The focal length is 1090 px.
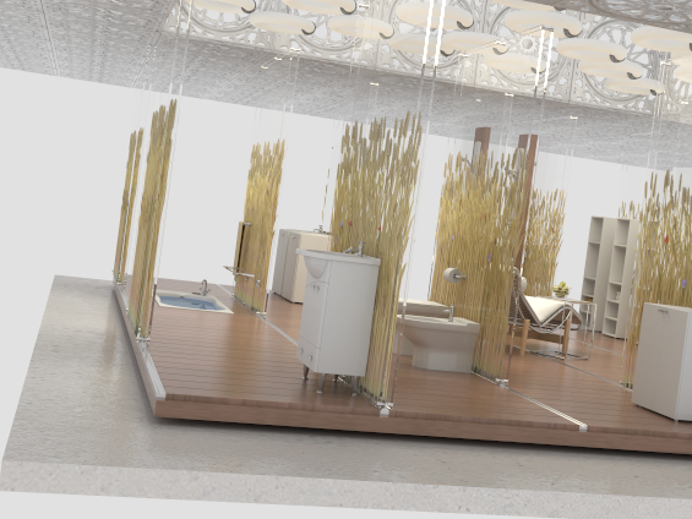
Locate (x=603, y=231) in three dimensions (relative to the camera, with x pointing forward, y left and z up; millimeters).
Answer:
(13710, -3285, 350)

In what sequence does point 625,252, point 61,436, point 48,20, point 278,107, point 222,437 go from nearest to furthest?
1. point 61,436
2. point 222,437
3. point 278,107
4. point 48,20
5. point 625,252

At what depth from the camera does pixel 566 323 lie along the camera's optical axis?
1055 centimetres

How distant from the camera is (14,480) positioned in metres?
4.80

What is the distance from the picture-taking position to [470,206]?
8.69 meters

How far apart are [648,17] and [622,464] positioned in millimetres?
3403

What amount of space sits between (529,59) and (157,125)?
2.87 meters

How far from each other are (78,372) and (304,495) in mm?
2598

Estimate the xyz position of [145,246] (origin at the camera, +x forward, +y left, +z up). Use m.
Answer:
(8.02, 1.46, 0.10)

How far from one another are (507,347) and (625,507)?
7.91ft

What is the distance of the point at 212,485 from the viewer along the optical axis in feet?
16.4

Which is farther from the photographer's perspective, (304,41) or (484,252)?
(304,41)

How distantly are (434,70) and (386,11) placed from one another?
42.7 inches

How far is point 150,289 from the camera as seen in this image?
7.66m

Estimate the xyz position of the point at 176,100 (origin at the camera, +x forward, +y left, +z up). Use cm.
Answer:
(771, 119, 112)

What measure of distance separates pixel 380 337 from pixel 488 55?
333cm

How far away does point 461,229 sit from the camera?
8.85 meters

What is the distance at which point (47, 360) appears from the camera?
7.50m

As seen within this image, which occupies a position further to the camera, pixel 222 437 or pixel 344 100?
pixel 344 100

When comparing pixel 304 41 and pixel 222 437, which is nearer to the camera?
pixel 222 437

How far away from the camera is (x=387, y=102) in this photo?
265 inches

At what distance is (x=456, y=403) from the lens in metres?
6.73

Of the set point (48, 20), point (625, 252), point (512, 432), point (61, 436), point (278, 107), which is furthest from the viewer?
point (625, 252)
